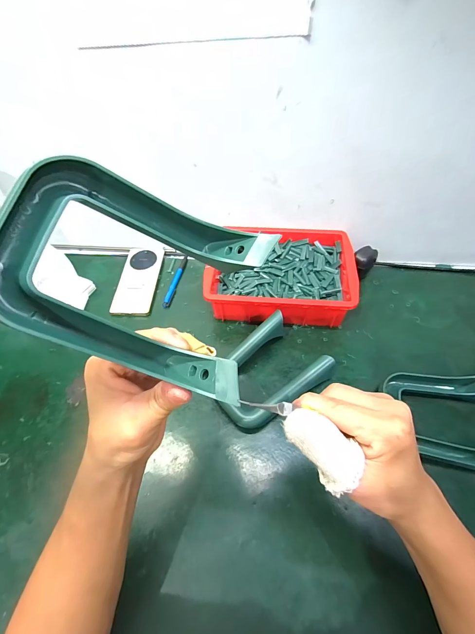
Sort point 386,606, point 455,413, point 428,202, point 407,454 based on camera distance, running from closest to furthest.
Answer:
point 407,454
point 386,606
point 455,413
point 428,202

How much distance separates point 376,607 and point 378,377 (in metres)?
0.270

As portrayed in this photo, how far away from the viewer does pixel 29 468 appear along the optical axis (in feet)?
1.300

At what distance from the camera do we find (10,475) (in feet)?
1.285

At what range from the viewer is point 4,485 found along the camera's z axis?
38.5 centimetres

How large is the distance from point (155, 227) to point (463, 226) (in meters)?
0.526

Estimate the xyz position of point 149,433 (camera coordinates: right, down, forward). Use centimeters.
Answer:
(-6.2, 8.2, 20.7)

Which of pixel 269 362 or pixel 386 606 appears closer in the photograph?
pixel 386 606

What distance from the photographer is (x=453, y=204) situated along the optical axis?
47.2cm

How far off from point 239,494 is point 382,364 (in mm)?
293

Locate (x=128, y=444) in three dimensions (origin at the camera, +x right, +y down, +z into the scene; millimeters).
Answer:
(-75, 87, 200)

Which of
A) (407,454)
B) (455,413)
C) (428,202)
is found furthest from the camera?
(428,202)

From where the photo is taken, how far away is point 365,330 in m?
0.498

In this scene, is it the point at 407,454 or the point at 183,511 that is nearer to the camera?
the point at 407,454

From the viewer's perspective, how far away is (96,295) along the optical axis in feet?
1.887

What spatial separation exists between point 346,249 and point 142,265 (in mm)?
393

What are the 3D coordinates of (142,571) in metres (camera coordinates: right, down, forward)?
(-0.106, 0.285, 0.327)

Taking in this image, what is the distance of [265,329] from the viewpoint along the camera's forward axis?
1.471ft

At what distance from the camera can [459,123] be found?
395mm

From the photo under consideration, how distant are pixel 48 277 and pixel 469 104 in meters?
0.739

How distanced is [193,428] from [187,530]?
11.7cm

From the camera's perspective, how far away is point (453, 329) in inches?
20.07

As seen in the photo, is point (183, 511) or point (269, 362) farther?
point (269, 362)
